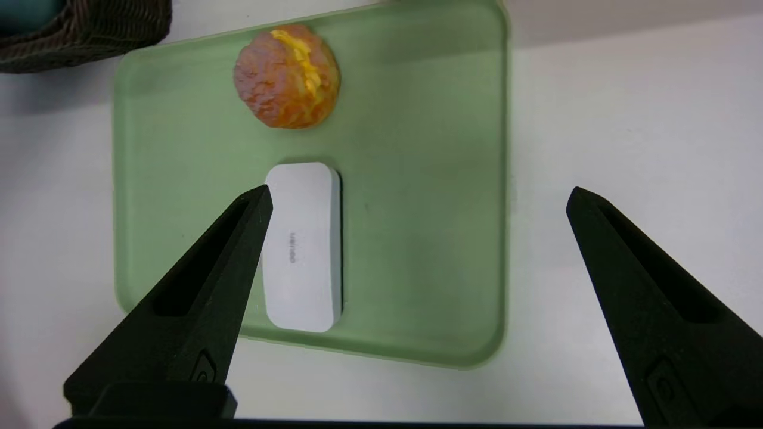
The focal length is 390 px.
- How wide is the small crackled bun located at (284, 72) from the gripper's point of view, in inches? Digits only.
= 2.9
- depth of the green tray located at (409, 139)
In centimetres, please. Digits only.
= 29.3
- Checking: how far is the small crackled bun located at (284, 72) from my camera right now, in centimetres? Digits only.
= 26.8
